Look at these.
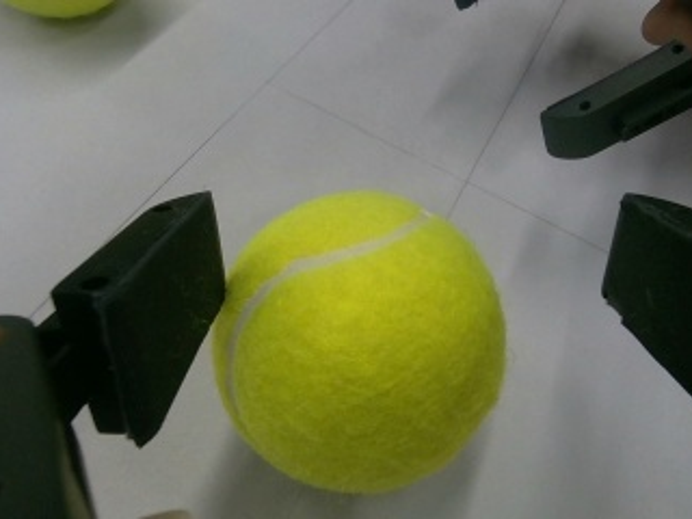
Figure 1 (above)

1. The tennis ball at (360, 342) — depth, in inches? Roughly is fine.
3 inches
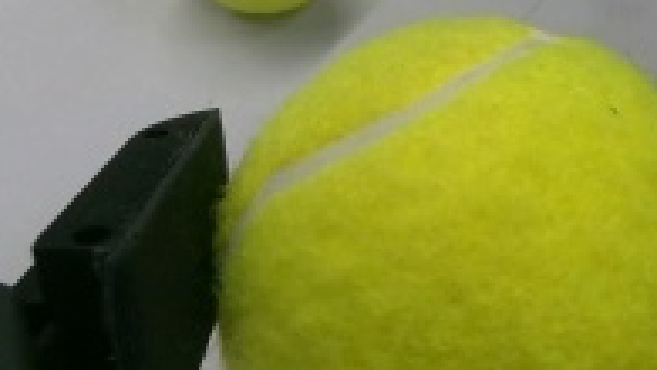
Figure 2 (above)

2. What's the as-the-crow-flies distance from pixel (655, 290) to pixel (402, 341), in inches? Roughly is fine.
1 inch
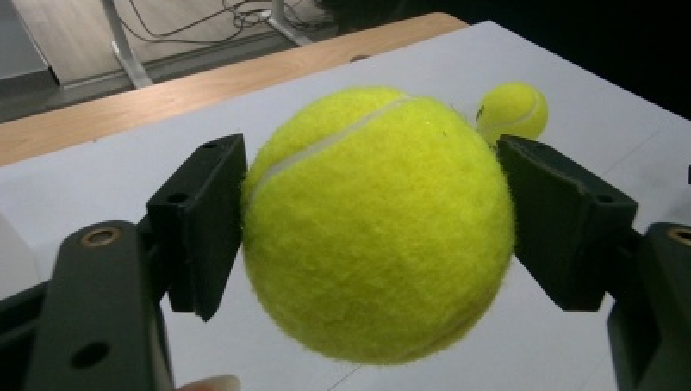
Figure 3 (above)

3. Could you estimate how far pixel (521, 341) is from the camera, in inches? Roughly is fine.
10 inches
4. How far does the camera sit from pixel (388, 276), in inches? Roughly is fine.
3 inches
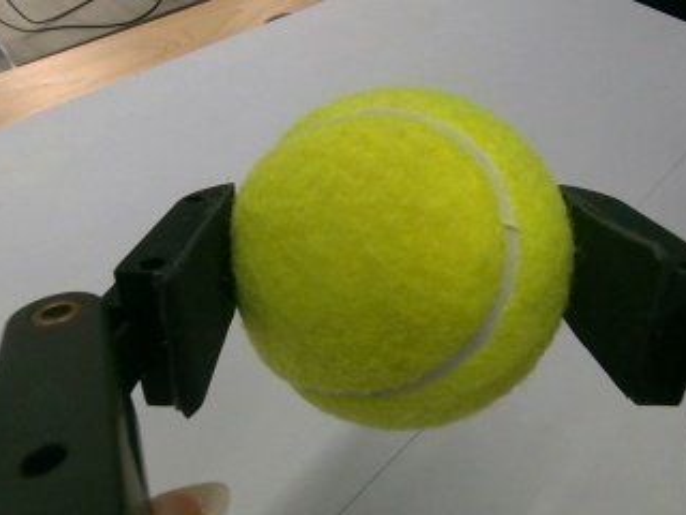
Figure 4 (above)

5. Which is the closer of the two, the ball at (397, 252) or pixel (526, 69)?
the ball at (397, 252)
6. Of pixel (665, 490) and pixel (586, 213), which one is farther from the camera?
pixel (665, 490)
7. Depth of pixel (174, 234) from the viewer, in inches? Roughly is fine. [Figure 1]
3 inches
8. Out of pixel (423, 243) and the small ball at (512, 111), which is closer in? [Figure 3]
pixel (423, 243)
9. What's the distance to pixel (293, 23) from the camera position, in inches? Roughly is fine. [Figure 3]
82 inches
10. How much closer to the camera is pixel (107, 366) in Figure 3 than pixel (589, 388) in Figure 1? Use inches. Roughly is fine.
4 inches
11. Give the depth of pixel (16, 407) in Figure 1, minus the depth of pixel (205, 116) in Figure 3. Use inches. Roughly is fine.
-13 inches
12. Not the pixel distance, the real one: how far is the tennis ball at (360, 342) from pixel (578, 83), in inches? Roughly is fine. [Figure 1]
8 inches
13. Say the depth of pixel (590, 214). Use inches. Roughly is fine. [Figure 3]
3 inches
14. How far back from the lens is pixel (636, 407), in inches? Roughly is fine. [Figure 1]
6 inches
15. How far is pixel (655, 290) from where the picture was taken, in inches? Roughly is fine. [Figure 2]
3 inches
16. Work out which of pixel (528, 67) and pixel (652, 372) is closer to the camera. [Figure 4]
pixel (652, 372)
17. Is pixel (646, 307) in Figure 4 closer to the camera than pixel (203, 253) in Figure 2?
yes
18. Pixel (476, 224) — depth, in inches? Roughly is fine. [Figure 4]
3 inches
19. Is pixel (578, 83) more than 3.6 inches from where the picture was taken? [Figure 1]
yes
